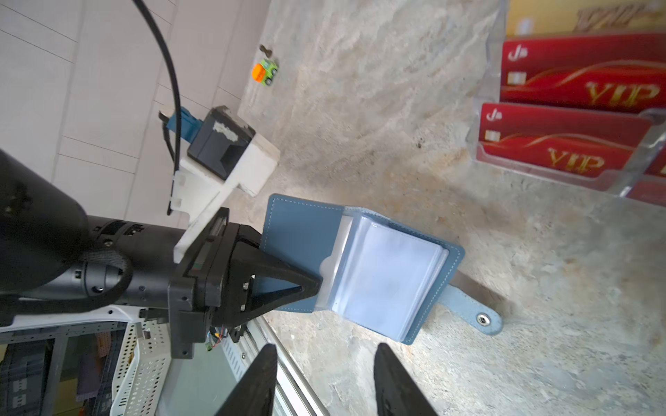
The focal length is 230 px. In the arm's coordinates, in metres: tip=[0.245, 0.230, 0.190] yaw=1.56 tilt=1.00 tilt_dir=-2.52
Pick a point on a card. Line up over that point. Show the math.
Card: at (583, 143)
Where the gripper would land: (446, 321)
Gap right in the image ≈ 0.109 m
Gap up in the image ≈ 0.112 m
Image right, in the arm's axes = (cos(yaw), sin(yaw)) = (cos(1.56), sin(1.56)) = (0.011, 1.000)
Image up, in the arm's axes = (-sin(yaw), cos(yaw)) = (-1.000, 0.011)
Move = gap right × image right + gap up × image up = 0.109 × (0.011, 1.000) + 0.112 × (-1.000, 0.011) = (-0.111, 0.110) m
New position = tip + move = (0.245, 0.230) + (-0.111, 0.110) = (0.134, 0.340) m
Distance to move = √((-0.111)² + 0.110²) = 0.156 m
Lined up before moving (within 0.02 m)? 0.156 ≥ 0.02, so no
